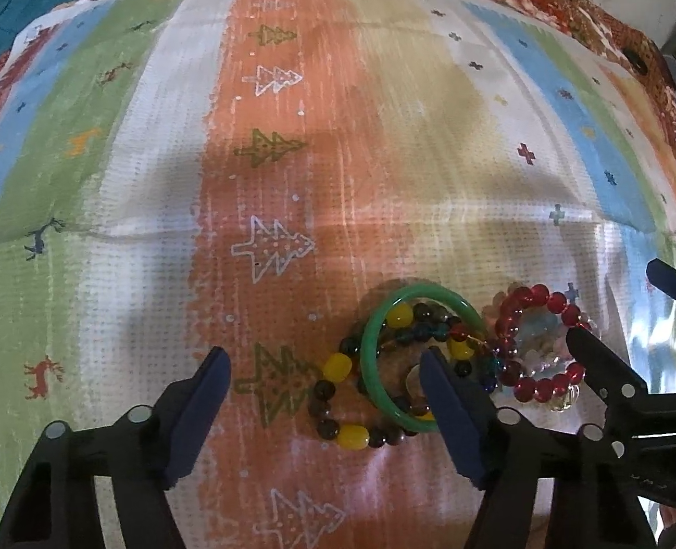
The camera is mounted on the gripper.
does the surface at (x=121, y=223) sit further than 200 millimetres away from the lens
no

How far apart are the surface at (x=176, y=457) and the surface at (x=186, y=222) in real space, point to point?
roughly 123 millimetres

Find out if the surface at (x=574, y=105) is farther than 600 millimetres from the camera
no

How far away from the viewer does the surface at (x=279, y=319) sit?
roughly 147 millimetres

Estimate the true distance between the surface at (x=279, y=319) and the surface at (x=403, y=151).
roughly 126 millimetres

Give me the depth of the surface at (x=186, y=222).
roughly 152 millimetres

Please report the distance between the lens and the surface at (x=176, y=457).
roughly 61 millimetres

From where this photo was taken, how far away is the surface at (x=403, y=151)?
roughly 187 millimetres

